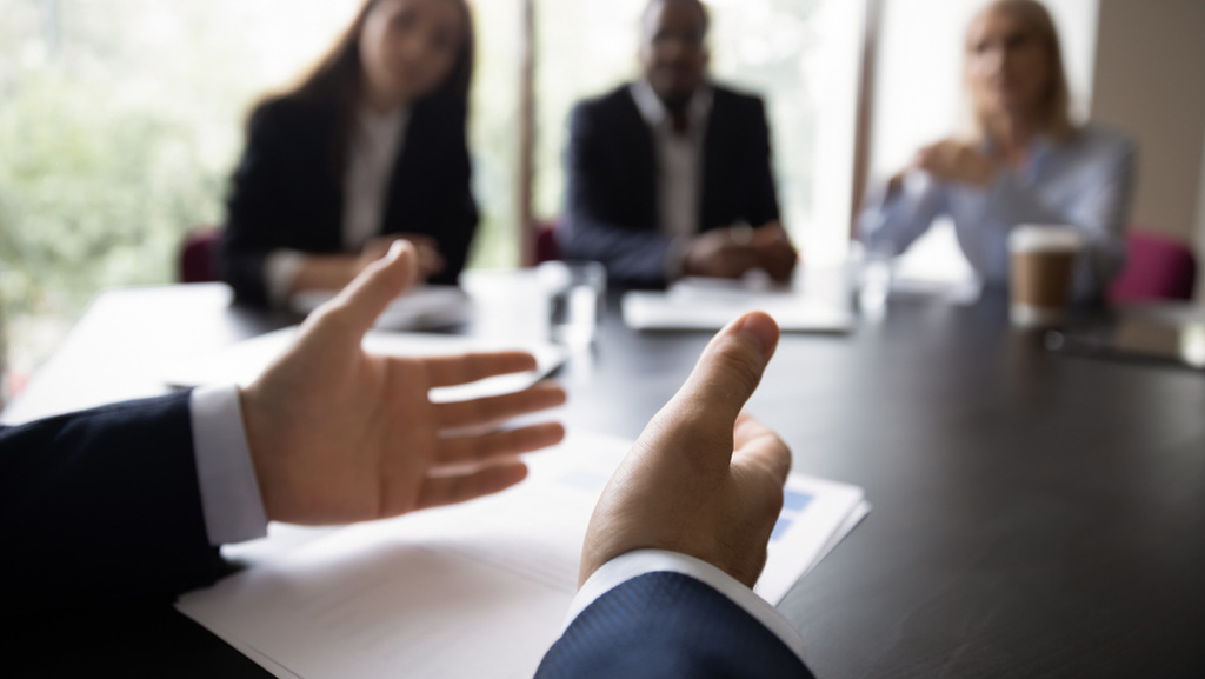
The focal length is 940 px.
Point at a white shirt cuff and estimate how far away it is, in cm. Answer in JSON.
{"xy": [691, 571], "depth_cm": 38.4}
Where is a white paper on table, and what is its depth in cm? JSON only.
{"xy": [380, 344], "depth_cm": 81.6}
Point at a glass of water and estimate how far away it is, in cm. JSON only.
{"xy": [573, 300], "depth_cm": 91.0}
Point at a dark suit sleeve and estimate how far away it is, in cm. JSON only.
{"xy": [254, 206], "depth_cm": 127.0}
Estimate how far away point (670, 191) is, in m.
1.724
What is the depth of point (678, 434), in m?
0.416
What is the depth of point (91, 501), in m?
0.458
